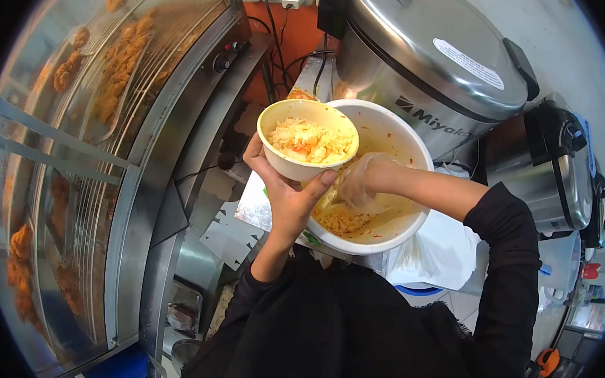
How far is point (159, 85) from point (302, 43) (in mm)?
539

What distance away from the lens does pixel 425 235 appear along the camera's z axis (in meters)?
0.46

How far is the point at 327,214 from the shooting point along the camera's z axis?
16.51 inches

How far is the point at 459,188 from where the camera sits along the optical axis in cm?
20.3

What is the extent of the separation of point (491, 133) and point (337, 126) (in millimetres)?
594

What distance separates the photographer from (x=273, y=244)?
0.24m

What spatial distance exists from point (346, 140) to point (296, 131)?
4.8cm

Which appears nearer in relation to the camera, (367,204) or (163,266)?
(367,204)

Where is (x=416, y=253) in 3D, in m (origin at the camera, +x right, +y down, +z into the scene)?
(0.279, 0.158, 0.451)

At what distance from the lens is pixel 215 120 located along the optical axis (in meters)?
0.55

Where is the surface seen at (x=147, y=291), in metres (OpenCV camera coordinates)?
(-0.470, 0.308, 0.461)

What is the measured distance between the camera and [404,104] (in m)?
0.27

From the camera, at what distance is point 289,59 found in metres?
0.72

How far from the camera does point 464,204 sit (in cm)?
19.9

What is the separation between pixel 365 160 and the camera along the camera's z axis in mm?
293

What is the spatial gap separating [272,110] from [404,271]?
1.546ft

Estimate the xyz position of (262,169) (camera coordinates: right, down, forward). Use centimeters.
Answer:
(-3.9, -1.9, 20.8)

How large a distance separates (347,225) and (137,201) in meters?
0.47

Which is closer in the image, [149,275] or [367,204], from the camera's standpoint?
[367,204]

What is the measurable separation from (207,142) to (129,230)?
313 mm
